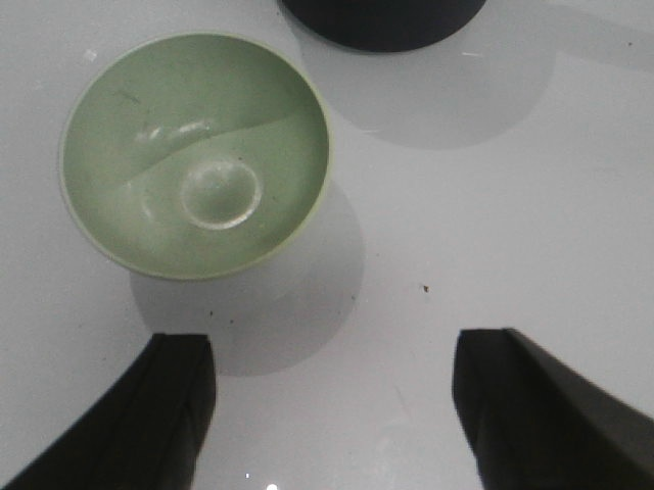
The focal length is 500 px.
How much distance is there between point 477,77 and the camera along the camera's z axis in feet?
1.12

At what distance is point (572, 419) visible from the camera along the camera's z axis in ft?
0.25

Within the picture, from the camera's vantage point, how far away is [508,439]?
8.2 centimetres

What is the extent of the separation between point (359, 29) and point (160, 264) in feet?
0.61

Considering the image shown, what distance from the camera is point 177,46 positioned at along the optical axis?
0.927ft

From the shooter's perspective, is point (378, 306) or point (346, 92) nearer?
point (378, 306)

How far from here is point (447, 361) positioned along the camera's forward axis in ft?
0.94

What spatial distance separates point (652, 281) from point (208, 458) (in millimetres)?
276

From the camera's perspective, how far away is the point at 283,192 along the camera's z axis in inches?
11.99

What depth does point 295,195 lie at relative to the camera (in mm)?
293

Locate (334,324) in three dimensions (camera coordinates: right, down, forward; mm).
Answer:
(6, 52, 289)

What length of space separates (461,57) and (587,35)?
9.3cm

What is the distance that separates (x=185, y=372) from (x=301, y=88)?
211 mm

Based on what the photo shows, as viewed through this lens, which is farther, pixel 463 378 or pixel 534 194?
pixel 534 194

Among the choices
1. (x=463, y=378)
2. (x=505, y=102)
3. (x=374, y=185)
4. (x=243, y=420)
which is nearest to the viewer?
(x=463, y=378)

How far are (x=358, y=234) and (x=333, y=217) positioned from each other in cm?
1.8

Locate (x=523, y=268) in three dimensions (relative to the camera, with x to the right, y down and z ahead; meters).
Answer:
(0.120, 0.021, 0.303)

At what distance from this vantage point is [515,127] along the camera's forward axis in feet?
1.09

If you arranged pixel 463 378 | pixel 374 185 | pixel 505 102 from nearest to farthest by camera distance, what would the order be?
pixel 463 378, pixel 374 185, pixel 505 102

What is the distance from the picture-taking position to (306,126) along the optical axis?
28.7 cm

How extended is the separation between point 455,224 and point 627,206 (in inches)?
4.35

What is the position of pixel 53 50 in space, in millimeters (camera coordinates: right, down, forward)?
(-177, -120, 332)

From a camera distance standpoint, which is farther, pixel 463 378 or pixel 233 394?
pixel 233 394
